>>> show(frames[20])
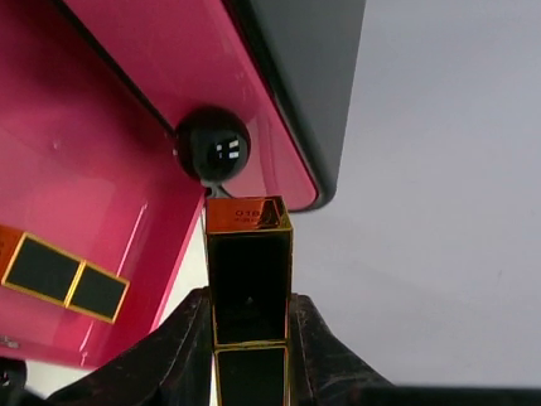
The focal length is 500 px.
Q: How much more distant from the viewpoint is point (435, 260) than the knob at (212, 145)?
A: ~31.9 cm
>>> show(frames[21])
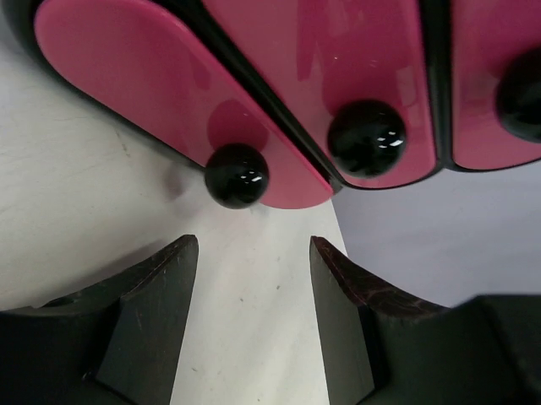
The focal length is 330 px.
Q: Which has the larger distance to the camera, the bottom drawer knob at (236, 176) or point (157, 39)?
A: the bottom drawer knob at (236, 176)
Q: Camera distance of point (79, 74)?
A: ~10.8 cm
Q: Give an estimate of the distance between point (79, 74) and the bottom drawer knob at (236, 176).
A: ~6.7 cm
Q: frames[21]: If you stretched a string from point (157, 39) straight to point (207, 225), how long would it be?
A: ~10.5 cm
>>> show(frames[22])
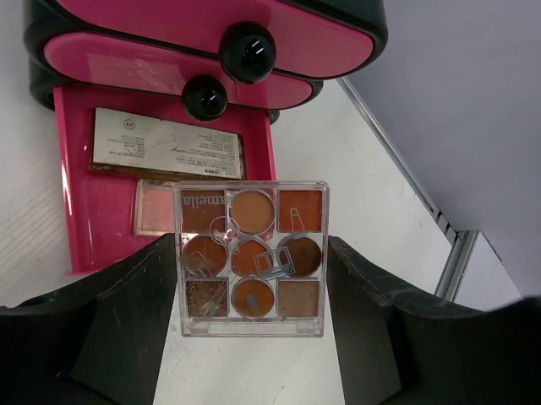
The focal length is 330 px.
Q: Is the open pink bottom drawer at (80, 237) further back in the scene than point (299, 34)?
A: yes
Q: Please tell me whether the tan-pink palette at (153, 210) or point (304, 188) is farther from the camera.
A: the tan-pink palette at (153, 210)
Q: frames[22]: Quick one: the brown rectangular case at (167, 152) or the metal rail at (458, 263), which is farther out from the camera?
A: the metal rail
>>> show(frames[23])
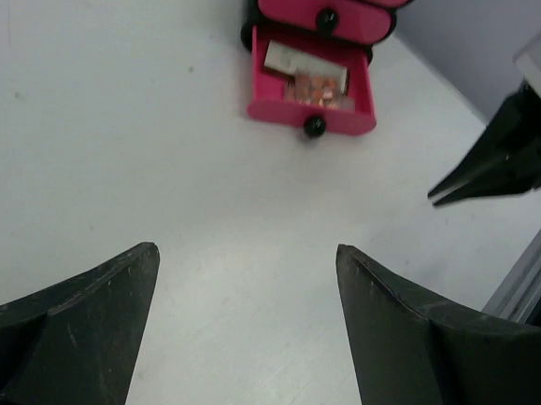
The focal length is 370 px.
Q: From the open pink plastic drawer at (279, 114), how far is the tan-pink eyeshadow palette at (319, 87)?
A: ~8.0 cm
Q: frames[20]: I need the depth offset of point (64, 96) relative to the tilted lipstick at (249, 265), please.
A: ~9.2 cm
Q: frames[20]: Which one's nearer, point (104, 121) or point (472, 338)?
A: point (104, 121)
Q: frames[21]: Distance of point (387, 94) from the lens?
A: ~12.0 cm
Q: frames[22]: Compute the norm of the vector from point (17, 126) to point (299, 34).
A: ~21.0 cm
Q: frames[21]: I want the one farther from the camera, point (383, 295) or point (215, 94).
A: point (215, 94)
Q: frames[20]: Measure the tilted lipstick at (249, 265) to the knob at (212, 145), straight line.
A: ~7.3 cm
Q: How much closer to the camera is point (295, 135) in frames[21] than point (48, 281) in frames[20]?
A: 5.9 cm
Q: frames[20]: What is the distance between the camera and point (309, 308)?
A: ~12.2 cm
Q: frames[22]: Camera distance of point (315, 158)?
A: ~39.5 cm
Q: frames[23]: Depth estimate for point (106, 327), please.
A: ~10.1 cm
